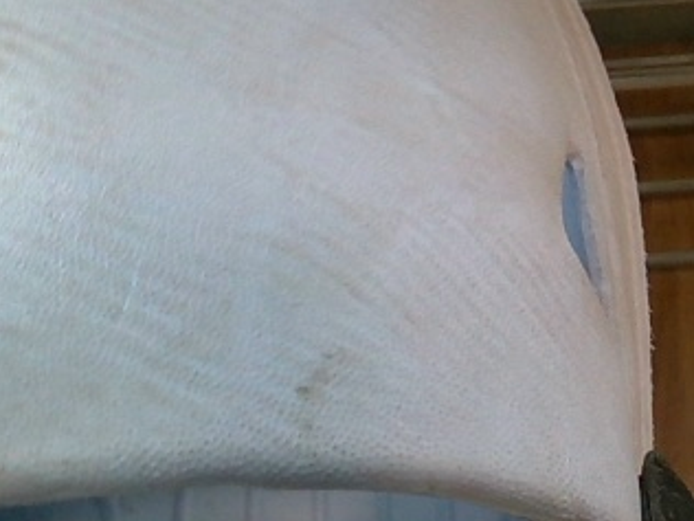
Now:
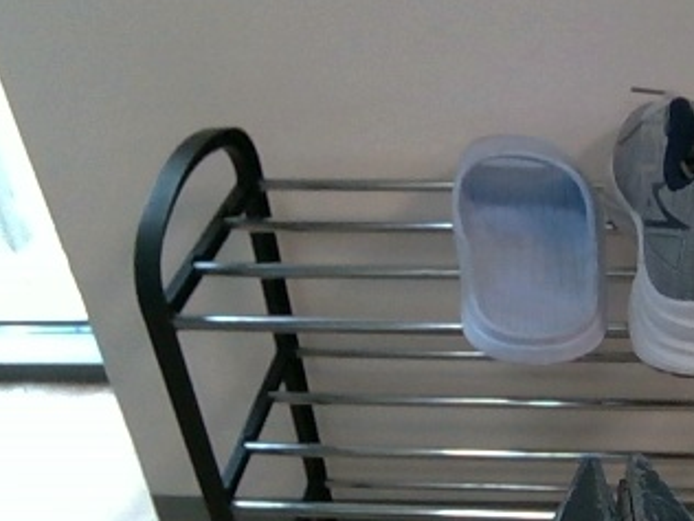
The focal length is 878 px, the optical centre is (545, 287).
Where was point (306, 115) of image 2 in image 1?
out of view
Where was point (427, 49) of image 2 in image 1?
out of view
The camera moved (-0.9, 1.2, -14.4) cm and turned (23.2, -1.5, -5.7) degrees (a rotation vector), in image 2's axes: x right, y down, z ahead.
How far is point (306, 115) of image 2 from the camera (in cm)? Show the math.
Same point in image 1: out of view, so can't triangulate
Depth: about 64.6 cm
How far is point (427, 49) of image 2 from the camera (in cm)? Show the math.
Same point in image 1: out of view, so can't triangulate
Depth: about 61.5 cm
